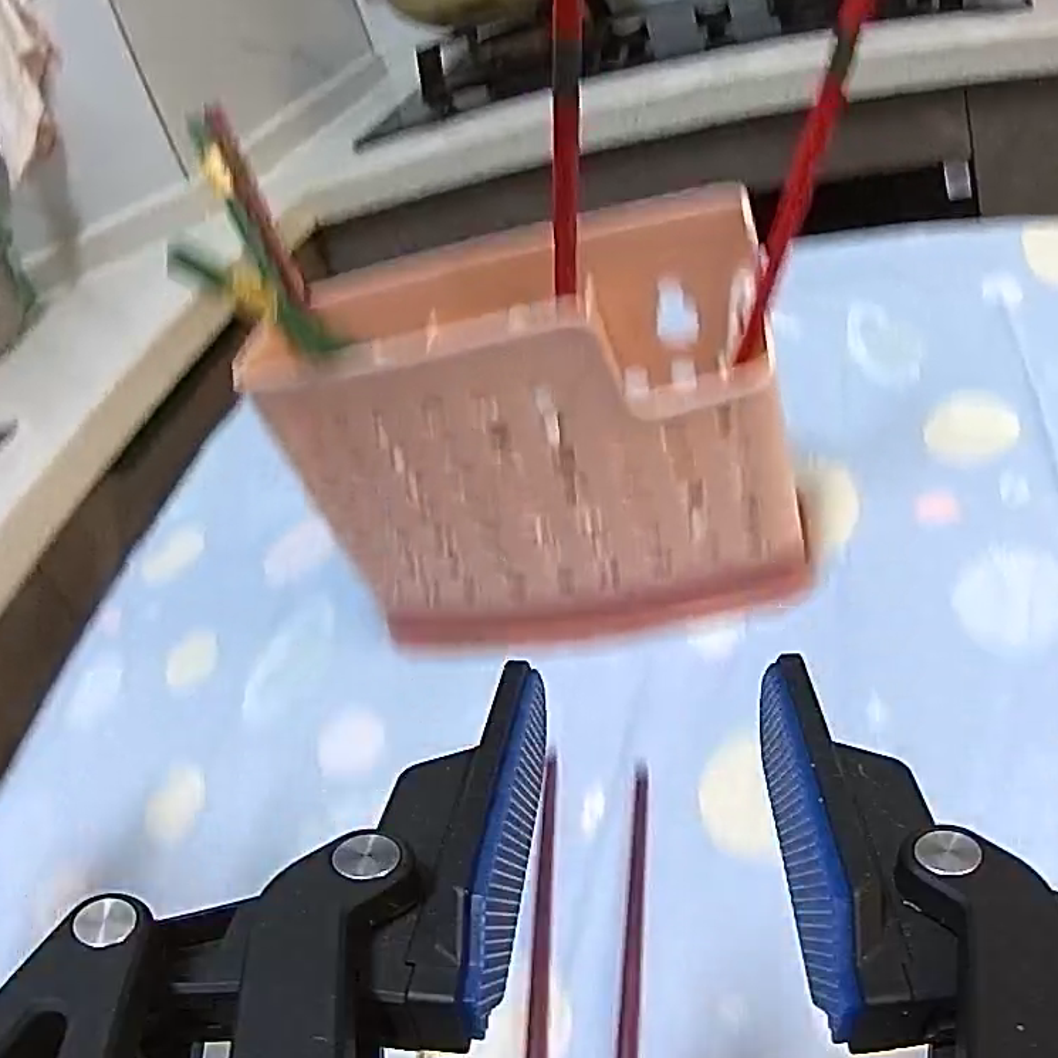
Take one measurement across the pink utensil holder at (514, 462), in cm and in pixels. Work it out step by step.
Real size ≈ 15.9 cm
Edges: (481, 240), (565, 639)
Size in pixels = sqrt((565 - 481)^2 + (639 - 240)^2) = 408 px
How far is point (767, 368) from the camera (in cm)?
28.3
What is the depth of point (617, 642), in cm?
34.6
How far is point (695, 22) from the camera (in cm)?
85.6
